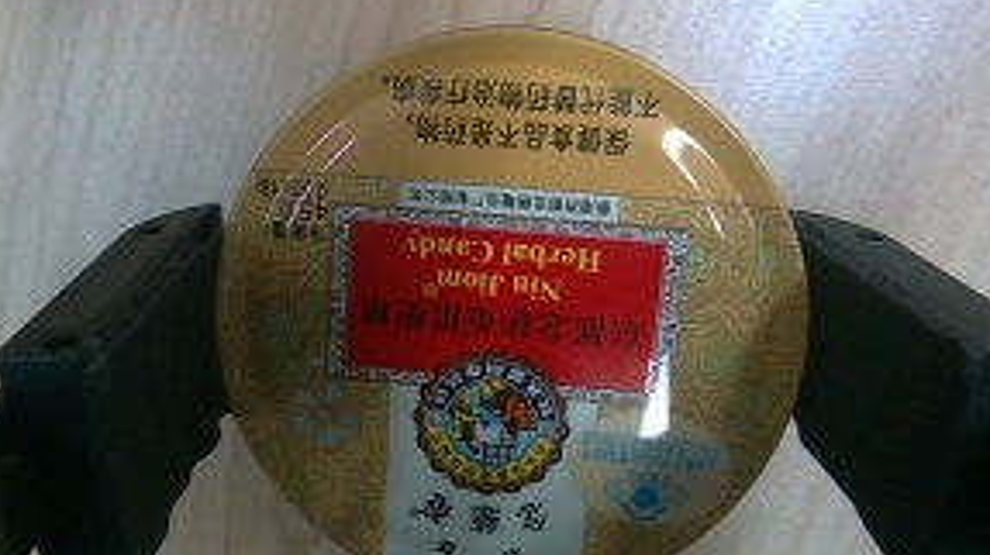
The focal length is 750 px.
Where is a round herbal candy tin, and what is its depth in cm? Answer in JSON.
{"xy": [515, 308], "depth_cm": 8.2}
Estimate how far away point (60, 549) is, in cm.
6.9
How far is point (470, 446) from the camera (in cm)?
8.5
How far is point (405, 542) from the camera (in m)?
0.09
